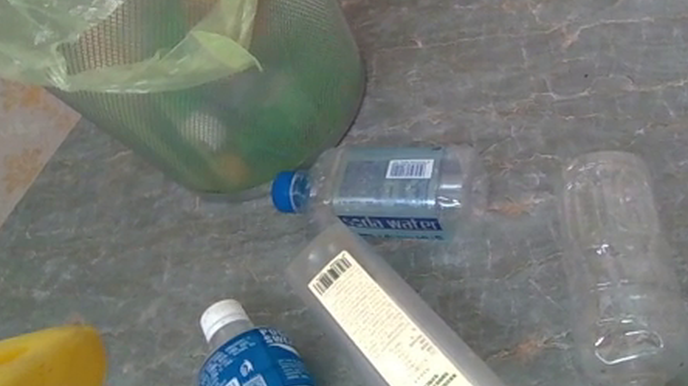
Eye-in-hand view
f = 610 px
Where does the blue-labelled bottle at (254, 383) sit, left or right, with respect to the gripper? left
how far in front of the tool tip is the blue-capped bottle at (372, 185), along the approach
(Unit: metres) 0.293 metres
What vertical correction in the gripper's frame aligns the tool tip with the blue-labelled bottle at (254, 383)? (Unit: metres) 0.218 metres down
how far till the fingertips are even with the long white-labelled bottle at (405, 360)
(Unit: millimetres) 181 millimetres
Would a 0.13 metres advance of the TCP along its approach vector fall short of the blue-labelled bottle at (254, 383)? yes
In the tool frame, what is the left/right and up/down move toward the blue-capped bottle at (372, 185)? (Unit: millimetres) 26 millimetres to the left and 146 millimetres down
